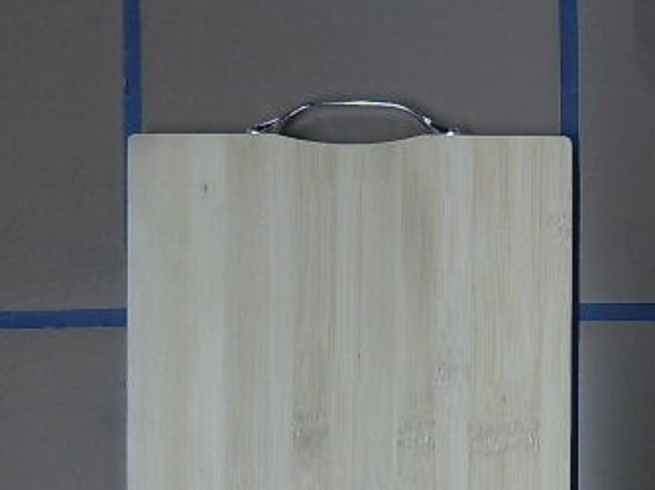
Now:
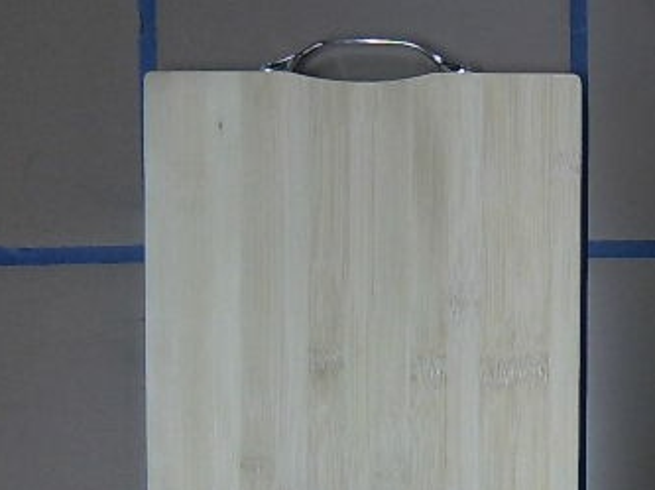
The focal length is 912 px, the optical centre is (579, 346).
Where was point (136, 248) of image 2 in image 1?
[118, 312]
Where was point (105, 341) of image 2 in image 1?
[85, 406]
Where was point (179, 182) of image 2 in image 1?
[163, 245]
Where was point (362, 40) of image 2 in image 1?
[350, 102]
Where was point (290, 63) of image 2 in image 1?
[275, 126]
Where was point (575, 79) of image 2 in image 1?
[565, 141]
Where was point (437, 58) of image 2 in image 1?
[426, 120]
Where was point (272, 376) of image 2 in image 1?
[256, 443]
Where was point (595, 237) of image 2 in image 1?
[586, 300]
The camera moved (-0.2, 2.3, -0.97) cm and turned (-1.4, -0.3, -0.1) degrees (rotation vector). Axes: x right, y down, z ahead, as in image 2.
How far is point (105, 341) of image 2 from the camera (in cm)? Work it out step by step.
Same point in image 1: (85, 406)
Lens distortion: small
Corrected for the turn = (85, 406) rotated by (1.4, 0.3, 0.1) degrees = (92, 383)
Disparity in y = 383 - 341 = 42 px
Pixels from centre = 383 - 346 = 37 px
Depth = (focal length · move down - pixels from centre · move ahead) / disparity = (912 · 2.3 - 37 · (-0.97)) / 42 = (2097.6 - (-35.89)) / 42 = 2133.49 / 42 = 50.8 cm
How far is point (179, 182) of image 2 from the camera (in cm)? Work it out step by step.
Same point in image 1: (163, 245)
Lens distortion: small
Corrected for the turn = (163, 245) rotated by (1.4, 0.3, 0.1) degrees = (168, 222)
Disparity in y = 222 - 182 = 40 px
Pixels from centre = 222 - 346 = -124 px
Depth = (focal length · move down - pixels from centre · move ahead) / disparity = (912 · 2.3 - (-124) · (-0.97)) / 40 = (2097.6 - 120.28) / 40 = 1977.32 / 40 = 49.4 cm
